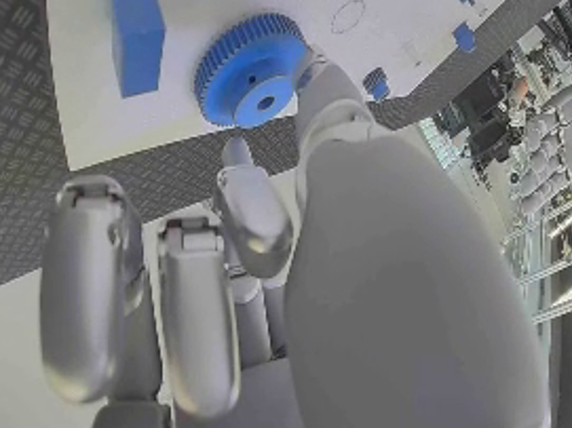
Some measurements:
Does the small blue block at [138, 20] fail to be nearer the lens than the blue gear? No.
If a robot sorting these two by position mixed up its rule and ordered them left-to-right instead of right-to-left, which comes first, the blue gear or the small blue block at [138, 20]? The small blue block.
Would a sleeve tailored to the blue gear be too loose on the small blue block at [138, 20]? Yes.
For a time-of-flight sensor at the lens, would the small blue block at [138, 20] or the blue gear return its echo earlier? Answer the blue gear or the small blue block at [138, 20]. The small blue block.
Packing a shelf left to right in the order shown in the photo, does the blue gear go in before or after the small blue block at [138, 20]? After.
Which of the small blue block at [138, 20] or the blue gear would be the wrong answer to 'which is bigger in real life?' The small blue block.
